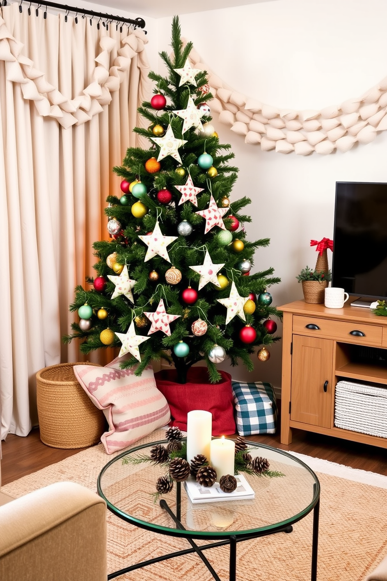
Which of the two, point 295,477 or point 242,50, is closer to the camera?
point 295,477

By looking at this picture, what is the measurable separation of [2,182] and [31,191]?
7.6 inches

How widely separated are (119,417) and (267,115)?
193 centimetres

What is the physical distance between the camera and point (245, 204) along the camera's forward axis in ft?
10.4

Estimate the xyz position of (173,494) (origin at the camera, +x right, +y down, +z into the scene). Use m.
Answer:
(-0.06, 0.59, 1.66)

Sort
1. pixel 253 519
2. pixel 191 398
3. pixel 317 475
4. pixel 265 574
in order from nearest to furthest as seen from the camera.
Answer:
pixel 253 519
pixel 265 574
pixel 317 475
pixel 191 398

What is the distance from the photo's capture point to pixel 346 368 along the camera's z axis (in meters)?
2.92

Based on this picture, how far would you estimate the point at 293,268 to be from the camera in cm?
364

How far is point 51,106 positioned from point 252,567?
247cm

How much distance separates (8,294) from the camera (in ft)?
9.82

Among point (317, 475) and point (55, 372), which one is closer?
point (317, 475)

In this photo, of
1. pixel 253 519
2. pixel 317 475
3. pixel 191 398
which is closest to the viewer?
pixel 253 519

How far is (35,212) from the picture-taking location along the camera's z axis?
3.21 meters

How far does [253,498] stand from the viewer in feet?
5.40

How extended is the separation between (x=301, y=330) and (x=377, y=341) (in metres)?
0.39

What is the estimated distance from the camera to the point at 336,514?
7.62 ft

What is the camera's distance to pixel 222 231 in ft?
9.71

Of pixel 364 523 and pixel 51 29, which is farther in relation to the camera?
pixel 51 29

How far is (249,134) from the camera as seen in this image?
3.53 m

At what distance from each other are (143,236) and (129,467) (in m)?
1.34

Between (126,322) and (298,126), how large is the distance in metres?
1.52

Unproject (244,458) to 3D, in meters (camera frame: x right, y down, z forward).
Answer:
(0.16, 0.53, 1.80)

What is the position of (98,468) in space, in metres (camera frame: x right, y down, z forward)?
(-0.44, 0.83, 2.71)
